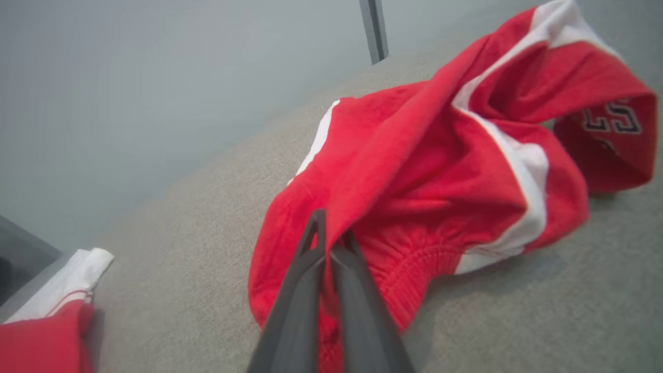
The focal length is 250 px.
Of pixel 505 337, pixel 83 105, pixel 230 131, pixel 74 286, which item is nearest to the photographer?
pixel 505 337

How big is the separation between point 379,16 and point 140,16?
558mm

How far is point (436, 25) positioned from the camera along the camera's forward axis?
76.1cm

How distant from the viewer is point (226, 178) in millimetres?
302

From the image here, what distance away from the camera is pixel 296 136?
1.020 feet

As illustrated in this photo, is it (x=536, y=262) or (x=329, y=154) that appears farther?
(x=329, y=154)

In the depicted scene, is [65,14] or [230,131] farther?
[230,131]

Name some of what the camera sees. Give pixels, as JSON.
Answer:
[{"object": "red shorts", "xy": [424, 171]}]

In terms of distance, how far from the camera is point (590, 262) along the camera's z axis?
5.31 inches

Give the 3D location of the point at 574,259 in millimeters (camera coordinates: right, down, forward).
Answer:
(136, 34, 138)

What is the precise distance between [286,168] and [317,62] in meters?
0.503

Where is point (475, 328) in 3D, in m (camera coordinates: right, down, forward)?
(0.075, 0.068, 0.131)

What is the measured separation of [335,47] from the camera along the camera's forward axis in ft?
2.157

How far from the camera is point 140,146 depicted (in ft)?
1.825

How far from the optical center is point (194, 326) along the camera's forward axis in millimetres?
174

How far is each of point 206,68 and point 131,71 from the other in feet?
0.462

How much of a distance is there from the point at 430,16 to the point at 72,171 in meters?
1.007

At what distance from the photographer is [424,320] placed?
0.139m
